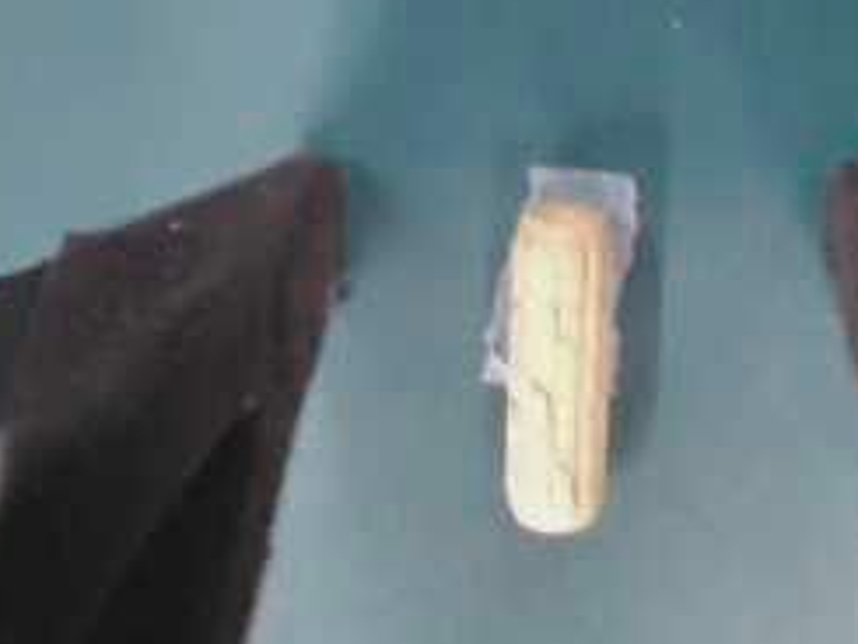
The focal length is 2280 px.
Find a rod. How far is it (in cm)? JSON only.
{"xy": [565, 362], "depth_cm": 18.3}
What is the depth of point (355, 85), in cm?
18.5
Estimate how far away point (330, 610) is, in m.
0.198
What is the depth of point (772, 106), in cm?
18.6
